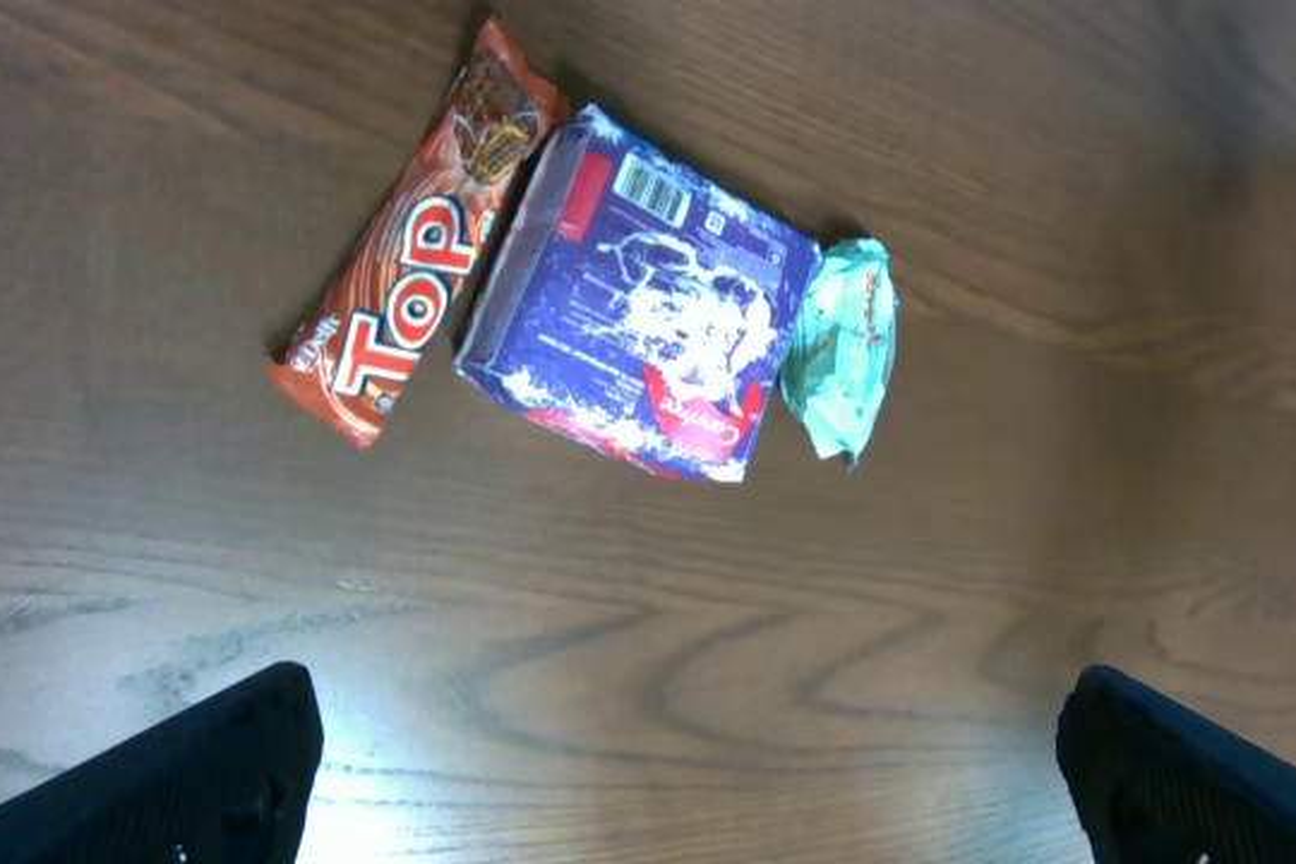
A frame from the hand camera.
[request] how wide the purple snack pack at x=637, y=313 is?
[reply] About 12.8 centimeters.
